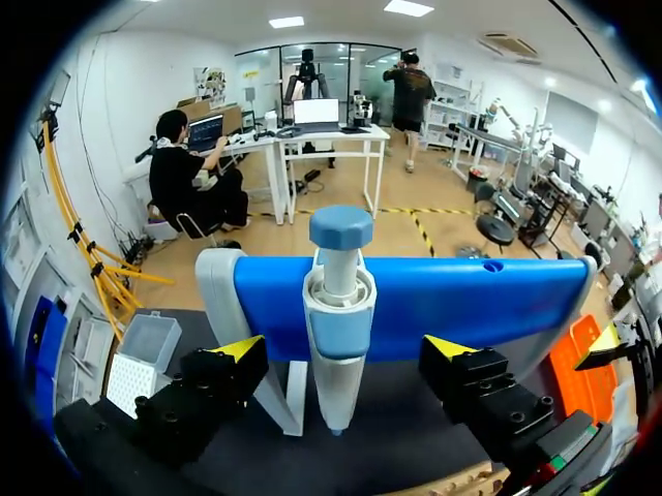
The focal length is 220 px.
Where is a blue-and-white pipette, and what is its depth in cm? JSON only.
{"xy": [340, 311], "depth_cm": 6.5}
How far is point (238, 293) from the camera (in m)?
0.094
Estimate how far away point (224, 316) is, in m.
0.096
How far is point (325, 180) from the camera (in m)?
2.444
